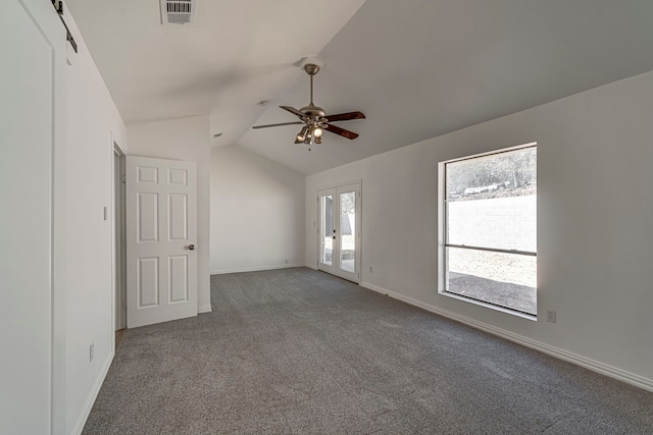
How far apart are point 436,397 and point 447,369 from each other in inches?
18.9

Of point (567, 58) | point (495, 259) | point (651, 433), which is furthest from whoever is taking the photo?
point (495, 259)

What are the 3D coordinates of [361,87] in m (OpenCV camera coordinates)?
(0.42, -1.54, 3.62)

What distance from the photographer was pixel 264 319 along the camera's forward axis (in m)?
3.96

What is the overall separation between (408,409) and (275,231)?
5820 millimetres

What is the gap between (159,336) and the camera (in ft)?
11.2

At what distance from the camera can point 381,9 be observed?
2465 mm

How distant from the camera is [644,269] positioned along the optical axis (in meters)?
2.41

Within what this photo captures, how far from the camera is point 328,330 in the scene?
141 inches

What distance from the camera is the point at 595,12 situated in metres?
2.03

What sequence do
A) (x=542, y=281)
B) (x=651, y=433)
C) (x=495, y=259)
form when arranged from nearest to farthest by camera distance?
(x=651, y=433) → (x=542, y=281) → (x=495, y=259)

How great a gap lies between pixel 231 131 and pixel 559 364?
5.62m

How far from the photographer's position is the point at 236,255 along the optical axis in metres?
7.08

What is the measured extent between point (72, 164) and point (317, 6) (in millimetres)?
1996

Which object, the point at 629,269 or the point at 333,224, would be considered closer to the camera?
the point at 629,269

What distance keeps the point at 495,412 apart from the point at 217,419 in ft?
6.19

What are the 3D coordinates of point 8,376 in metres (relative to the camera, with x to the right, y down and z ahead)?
(-0.91, 0.45, 0.88)

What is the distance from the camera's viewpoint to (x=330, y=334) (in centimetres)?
346

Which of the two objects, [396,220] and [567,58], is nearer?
[567,58]

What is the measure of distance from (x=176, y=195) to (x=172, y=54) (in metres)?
2.01

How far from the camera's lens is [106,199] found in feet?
8.75

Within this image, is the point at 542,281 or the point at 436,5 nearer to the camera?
the point at 436,5

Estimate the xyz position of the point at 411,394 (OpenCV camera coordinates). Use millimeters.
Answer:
(640, 1334, 2305)
